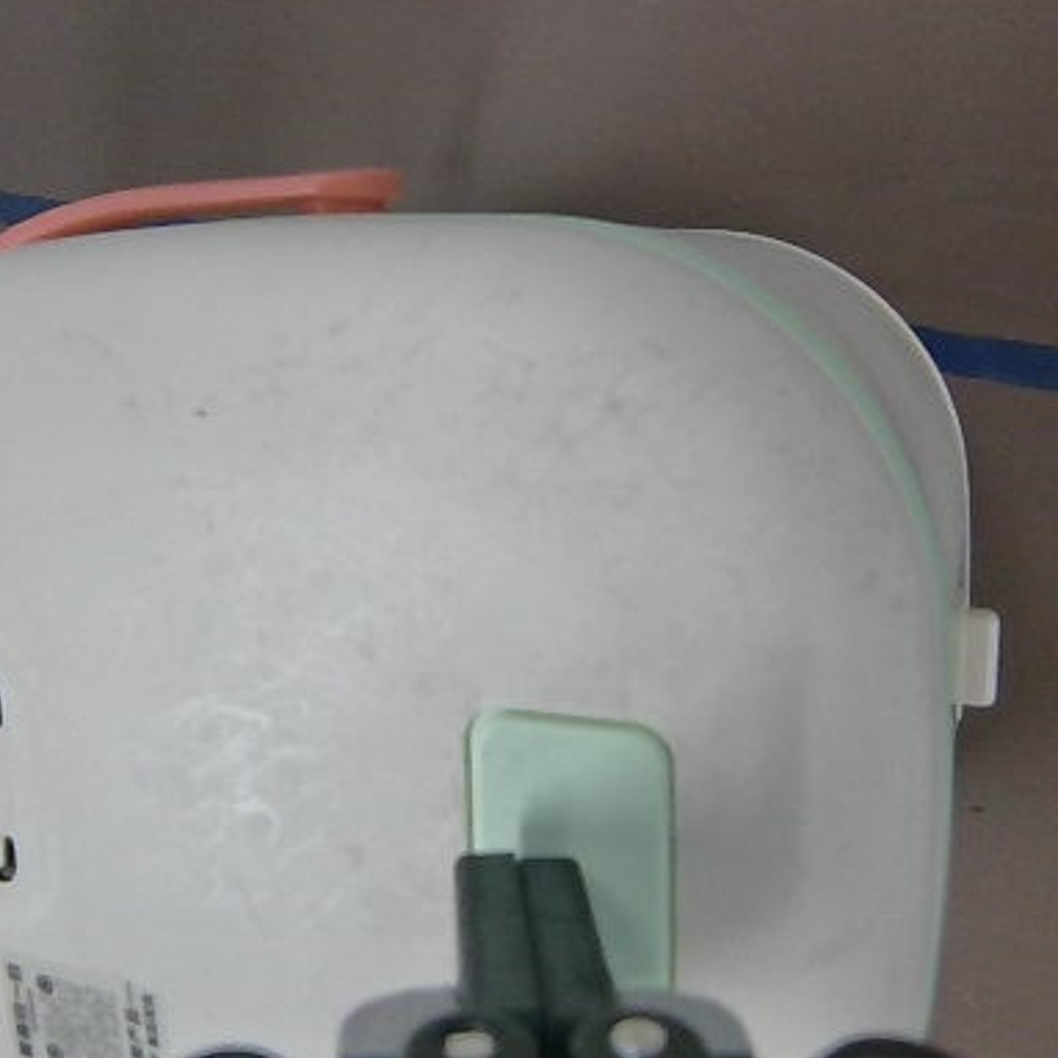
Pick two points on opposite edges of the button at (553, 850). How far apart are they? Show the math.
Physical size ≈ 2.6 cm
Edges: (470, 850), (675, 850)
Apparent size = 675 - 470 = 205 px
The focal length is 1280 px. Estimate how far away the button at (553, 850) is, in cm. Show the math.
Distance = focal length * physical size / apparent size = 1280 * 2.6 / 205 = 16.2 cm
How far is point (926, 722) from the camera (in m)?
0.152
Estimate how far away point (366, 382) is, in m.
0.160
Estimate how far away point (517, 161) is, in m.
0.338
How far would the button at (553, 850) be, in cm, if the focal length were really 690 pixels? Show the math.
Distance = focal length * physical size / apparent size = 690 * 2.6 / 205 = 8.8 cm
